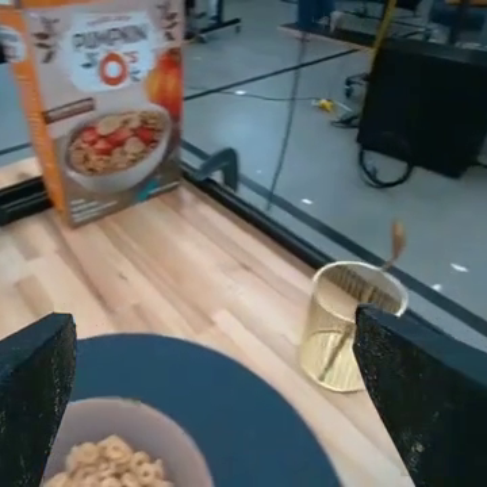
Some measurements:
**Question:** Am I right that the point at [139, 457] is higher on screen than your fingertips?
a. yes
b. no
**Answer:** b. no

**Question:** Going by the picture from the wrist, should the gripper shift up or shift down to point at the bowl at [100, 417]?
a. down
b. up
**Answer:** a. down

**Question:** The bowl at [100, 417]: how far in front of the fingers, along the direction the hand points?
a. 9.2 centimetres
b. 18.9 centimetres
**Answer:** b. 18.9 centimetres

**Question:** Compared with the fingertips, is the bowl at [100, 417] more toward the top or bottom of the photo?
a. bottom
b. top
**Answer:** a. bottom

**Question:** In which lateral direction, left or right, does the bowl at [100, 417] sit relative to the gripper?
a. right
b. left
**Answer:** b. left

